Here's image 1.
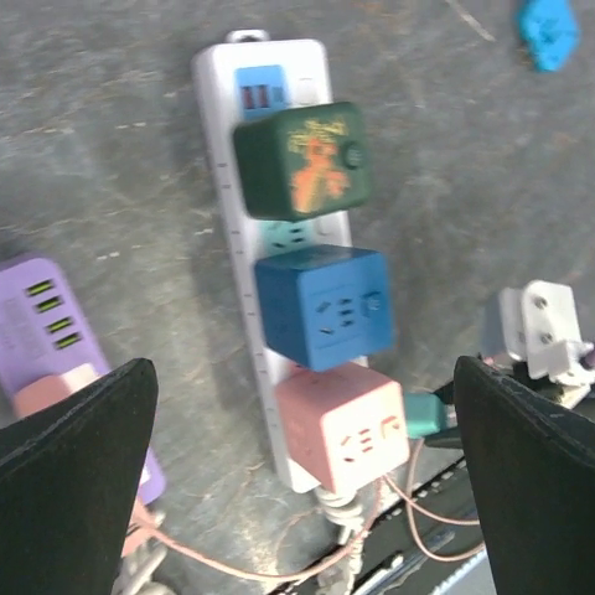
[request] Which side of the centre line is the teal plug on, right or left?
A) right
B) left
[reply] A) right
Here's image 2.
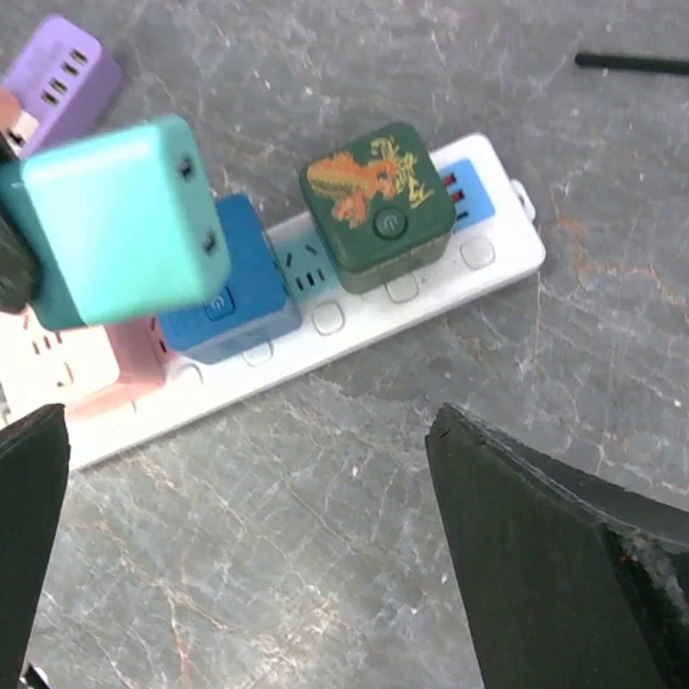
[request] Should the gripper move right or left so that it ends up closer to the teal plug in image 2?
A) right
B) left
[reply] B) left
